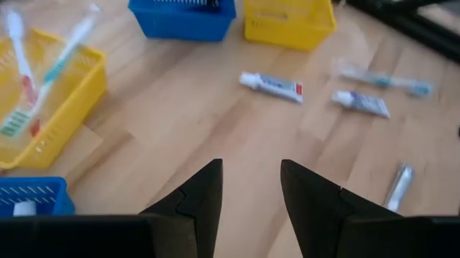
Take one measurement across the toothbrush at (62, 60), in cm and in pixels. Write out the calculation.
Real size ~ 16.0 cm
Edge pixels: (6, 136), (95, 18)
Size in pixels = sqrt((95 - 6)**2 + (136 - 18)**2) = 148 px
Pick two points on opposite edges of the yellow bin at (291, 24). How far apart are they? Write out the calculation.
Real size ~ 14.7 cm
Edge pixels: (245, 25), (336, 25)
Size in pixels = 336 - 245 = 91 px
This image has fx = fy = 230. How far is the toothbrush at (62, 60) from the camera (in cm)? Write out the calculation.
Distance from the camera = focal length * real size / size in pixels = 230 * 16.0 / 148 = 24.9 cm
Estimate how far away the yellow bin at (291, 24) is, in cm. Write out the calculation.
Distance from the camera = focal length * real size / size in pixels = 230 * 14.7 / 91 = 37.2 cm
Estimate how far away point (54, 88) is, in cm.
25.6
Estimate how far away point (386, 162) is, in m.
0.334
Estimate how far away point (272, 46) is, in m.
0.409
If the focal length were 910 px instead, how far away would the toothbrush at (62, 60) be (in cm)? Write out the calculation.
Distance from the camera = focal length * real size / size in pixels = 910 * 16.0 / 148 = 98.4 cm
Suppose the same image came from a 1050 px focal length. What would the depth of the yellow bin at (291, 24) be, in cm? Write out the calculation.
Distance from the camera = focal length * real size / size in pixels = 1050 * 14.7 / 91 = 169.6 cm
